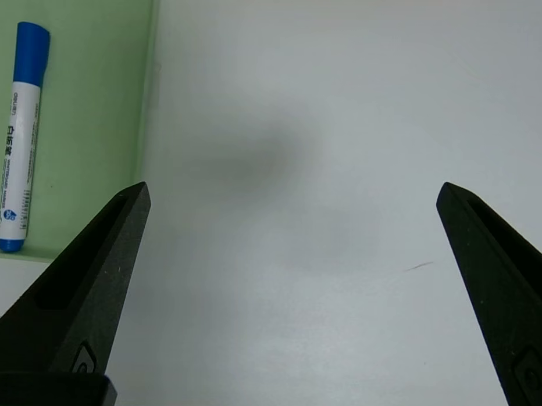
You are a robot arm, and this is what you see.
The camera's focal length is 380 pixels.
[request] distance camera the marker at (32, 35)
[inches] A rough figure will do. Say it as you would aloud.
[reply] nine inches
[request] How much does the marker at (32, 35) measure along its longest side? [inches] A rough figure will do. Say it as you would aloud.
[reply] six inches
